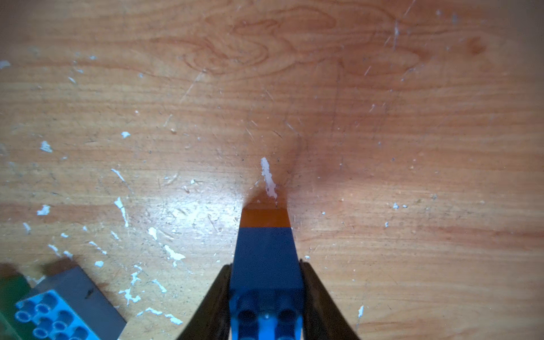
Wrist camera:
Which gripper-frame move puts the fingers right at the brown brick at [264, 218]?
Left by 0.00 m, up by 0.00 m, forward by 0.03 m
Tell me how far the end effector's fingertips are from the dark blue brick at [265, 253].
0.01 m
